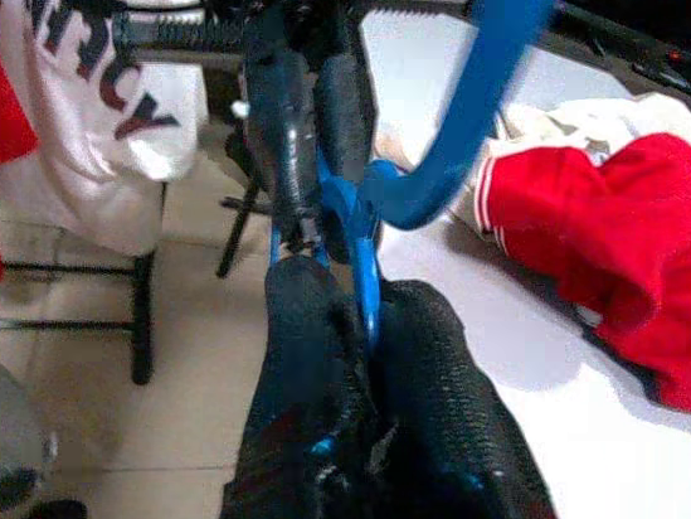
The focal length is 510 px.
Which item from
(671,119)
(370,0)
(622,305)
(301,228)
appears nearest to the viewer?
(301,228)

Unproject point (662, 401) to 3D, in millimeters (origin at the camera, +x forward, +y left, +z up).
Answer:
(385, -233, -104)

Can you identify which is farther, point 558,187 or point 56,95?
point 56,95

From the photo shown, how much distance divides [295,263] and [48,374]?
99.6 cm

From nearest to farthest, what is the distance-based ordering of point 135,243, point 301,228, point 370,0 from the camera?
point 301,228 → point 370,0 → point 135,243

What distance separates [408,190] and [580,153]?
384 millimetres

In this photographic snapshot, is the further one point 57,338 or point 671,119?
point 57,338

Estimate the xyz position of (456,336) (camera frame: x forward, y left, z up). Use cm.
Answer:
(7.2, -1.5, -1.1)

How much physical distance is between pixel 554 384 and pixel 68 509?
76.8 cm

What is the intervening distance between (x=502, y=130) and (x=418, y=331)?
1.761 ft

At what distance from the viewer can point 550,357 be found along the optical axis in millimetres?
367

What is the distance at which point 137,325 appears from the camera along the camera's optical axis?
3.301ft

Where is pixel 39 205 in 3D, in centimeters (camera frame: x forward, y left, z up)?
(78.5, 48.7, 8.5)

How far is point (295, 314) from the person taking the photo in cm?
7.5

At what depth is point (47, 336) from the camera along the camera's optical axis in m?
0.951

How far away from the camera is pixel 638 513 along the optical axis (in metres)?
0.308

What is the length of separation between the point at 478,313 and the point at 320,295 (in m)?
0.304

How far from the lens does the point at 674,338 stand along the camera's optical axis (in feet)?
1.241

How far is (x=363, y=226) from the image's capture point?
3.49 inches

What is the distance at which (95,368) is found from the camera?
0.944 meters

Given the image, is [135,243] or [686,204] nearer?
[686,204]

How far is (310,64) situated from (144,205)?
71.0cm

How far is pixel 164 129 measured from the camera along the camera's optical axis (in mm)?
650
